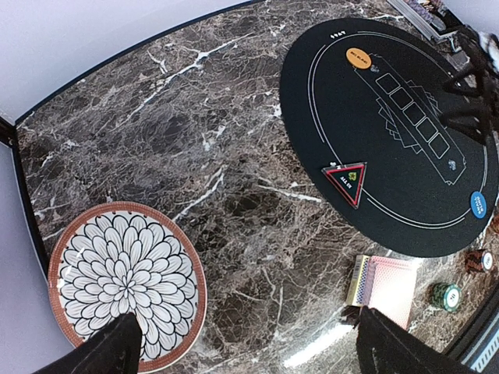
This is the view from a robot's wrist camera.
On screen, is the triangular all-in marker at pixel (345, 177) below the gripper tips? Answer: No.
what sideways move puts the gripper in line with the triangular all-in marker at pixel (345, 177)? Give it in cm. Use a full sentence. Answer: The side-to-side move that centers the gripper on the triangular all-in marker at pixel (345, 177) is 13.8 cm to the right.
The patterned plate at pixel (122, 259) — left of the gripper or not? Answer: yes
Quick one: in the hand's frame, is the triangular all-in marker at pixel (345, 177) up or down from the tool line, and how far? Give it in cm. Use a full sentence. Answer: The up/down move of the end effector in its own frame that lines it up with the triangular all-in marker at pixel (345, 177) is 4.1 cm down.
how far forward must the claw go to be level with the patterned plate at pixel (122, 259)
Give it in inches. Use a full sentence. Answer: The patterned plate at pixel (122, 259) lies ahead of the gripper tips, along the gripper axis, by 6.9 in.
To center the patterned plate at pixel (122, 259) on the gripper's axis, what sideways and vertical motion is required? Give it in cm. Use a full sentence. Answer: The in-plane displacement from the gripper axis to the patterned plate at pixel (122, 259) amounts to 15.3 cm to the left and 11.6 cm down.
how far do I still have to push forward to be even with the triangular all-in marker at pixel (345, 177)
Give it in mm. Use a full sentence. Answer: The remaining forward travel before the fingers are even with the triangular all-in marker at pixel (345, 177) is 264 mm.
